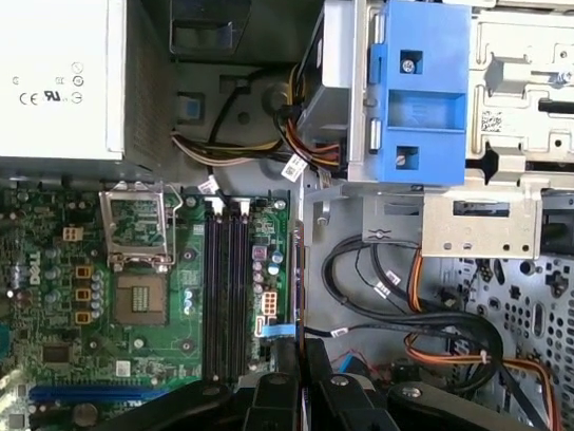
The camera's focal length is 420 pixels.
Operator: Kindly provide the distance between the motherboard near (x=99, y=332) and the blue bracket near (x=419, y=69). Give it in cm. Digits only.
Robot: 29.8
